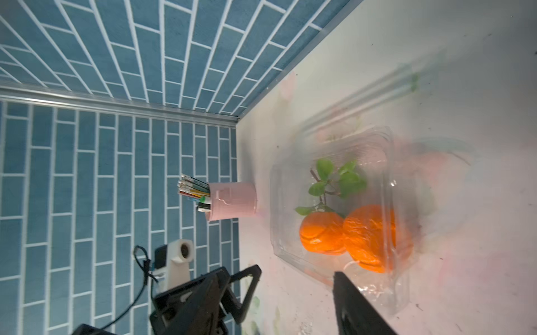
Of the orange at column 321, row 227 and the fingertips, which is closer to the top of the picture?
The orange at column 321, row 227.

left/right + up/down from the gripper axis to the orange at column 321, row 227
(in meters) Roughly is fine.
Right 0.06 m / down 0.06 m.

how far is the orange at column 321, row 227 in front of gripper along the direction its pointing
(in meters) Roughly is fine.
Approx. 0.10 m.

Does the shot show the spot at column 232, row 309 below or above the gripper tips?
Below.

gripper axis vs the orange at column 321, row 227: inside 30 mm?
No.

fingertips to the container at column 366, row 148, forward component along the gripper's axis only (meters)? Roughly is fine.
Approx. 0.15 m.

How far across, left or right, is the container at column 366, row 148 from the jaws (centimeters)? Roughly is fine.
Right 11 cm.

